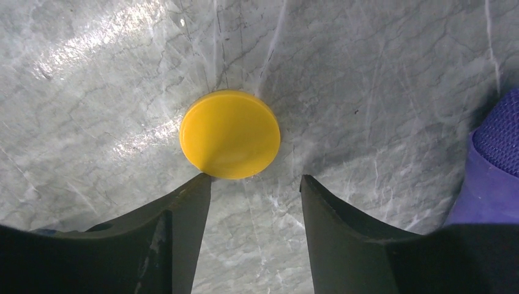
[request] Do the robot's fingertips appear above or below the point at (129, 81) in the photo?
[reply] Below.
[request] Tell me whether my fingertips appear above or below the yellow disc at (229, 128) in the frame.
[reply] Below.
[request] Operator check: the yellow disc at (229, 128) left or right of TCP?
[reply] Left.
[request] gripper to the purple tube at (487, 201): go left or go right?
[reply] Right.
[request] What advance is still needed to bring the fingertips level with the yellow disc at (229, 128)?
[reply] 0.2 in.
